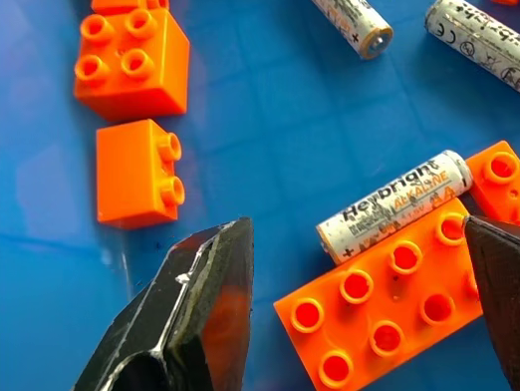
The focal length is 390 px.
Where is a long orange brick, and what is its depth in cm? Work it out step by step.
Location: (392, 294)
Edge pixels: (363, 252), (421, 351)
Size in pixels = sqrt((421 - 363)^2 + (351 - 252)^2) = 115 px
Real size ≈ 3.0 cm
Distance = focal length * real size / size in pixels = 390 * 3.0 / 115 = 10.2 cm
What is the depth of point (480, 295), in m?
0.097
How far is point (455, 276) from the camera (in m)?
0.110
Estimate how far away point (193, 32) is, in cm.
15.3
